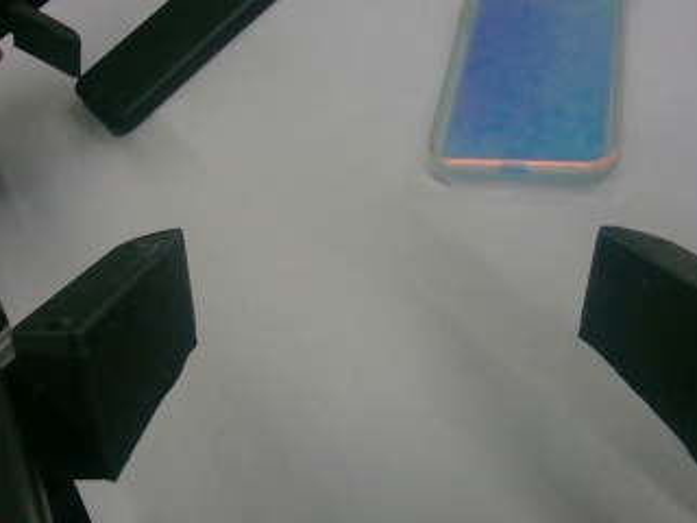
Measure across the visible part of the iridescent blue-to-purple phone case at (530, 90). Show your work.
Real size ≈ 7.4 cm
Opposite edges: (443, 90), (617, 90)
Apparent size = 617 − 443 = 174 px
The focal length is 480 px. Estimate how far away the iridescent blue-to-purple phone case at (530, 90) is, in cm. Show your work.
Distance = focal length × real size / apparent size = 480 × 7.4 / 174 = 20.4 cm
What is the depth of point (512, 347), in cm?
16.1
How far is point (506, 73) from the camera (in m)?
0.219
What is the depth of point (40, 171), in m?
0.310
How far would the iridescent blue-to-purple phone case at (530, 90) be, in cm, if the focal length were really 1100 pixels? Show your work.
Distance = focal length × real size / apparent size = 1100 × 7.4 / 174 = 46.8 cm
